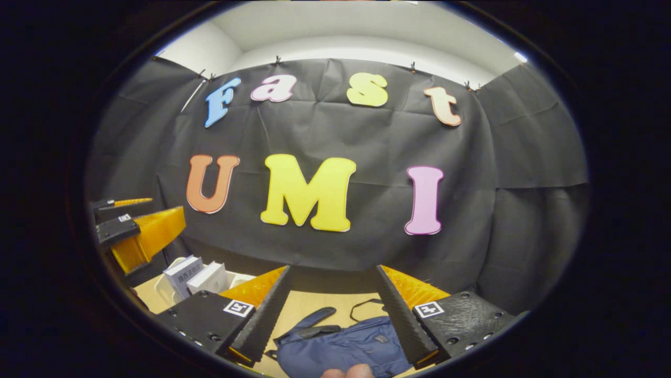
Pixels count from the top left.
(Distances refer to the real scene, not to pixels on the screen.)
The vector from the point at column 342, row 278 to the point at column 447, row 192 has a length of 0.613 m.
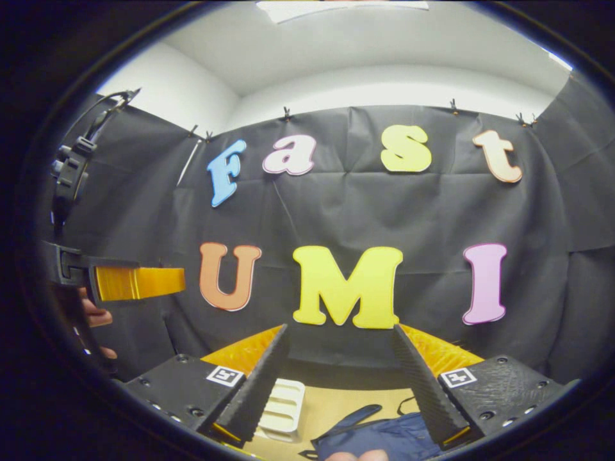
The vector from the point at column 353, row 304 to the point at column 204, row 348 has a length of 0.660 m.
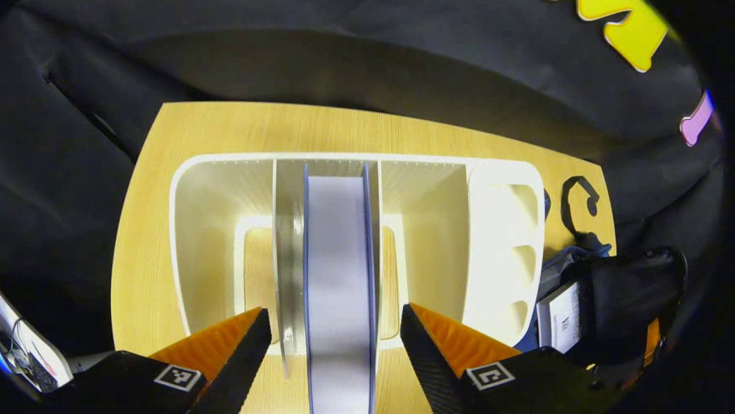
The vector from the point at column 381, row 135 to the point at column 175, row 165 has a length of 0.349 m.
